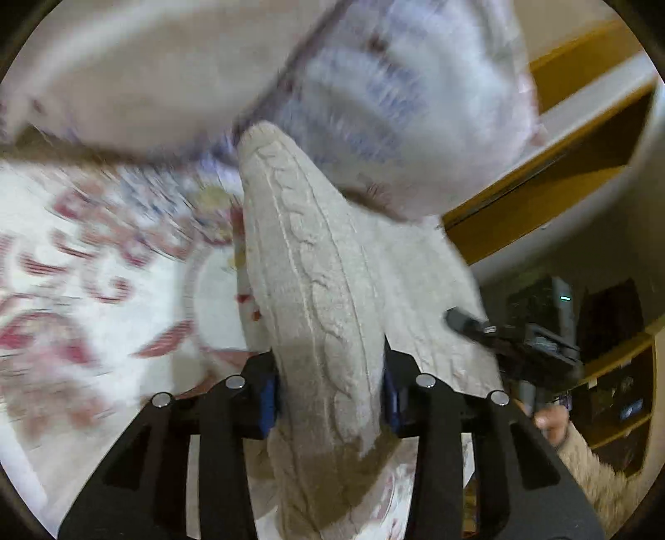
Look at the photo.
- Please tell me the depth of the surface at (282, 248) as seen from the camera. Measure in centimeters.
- About 10.6 centimeters
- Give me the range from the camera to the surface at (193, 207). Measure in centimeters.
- About 18.0 centimeters
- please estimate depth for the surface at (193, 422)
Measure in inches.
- About 2.6 inches
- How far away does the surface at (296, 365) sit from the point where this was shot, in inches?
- About 3.6 inches
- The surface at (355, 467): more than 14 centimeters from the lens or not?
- No
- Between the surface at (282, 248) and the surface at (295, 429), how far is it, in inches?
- About 3.0 inches
